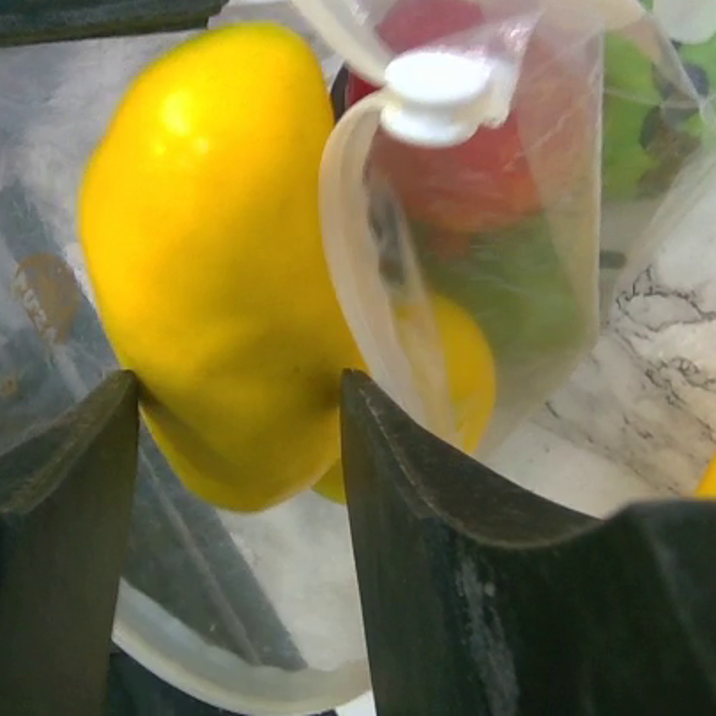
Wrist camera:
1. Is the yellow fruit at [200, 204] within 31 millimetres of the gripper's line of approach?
no
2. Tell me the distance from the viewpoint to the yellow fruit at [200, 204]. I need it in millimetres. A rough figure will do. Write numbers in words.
one hundred nineteen millimetres
